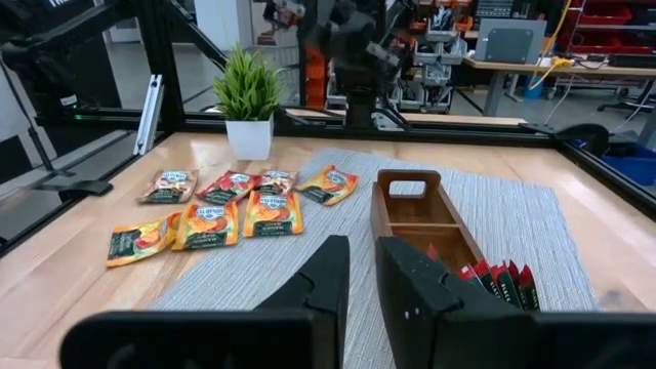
1. How far away does point (556, 207) sit from the point where this was shot? I need it in mm. Digits only.
429
2. How far from point (615, 34) is the small green plant seen at (249, 97)? I need it in mm. Digits only.
4331
3. I'd like to know the distance between point (556, 207) and point (36, 175). I need it in mm. Digits only.
2575
4. Where along the depth axis is the small green plant seen at (249, 97), counting from the camera? I need it in mm. Digits only.
486
5. Tell me if point (615, 34) is nearer to the camera than 7000 mm.
Yes.
6. How far from the camera would you say point (333, 255) is? I need it in mm. Digits only.
83
7. Is point (581, 163) set back farther from the camera than point (68, 112)?
No.
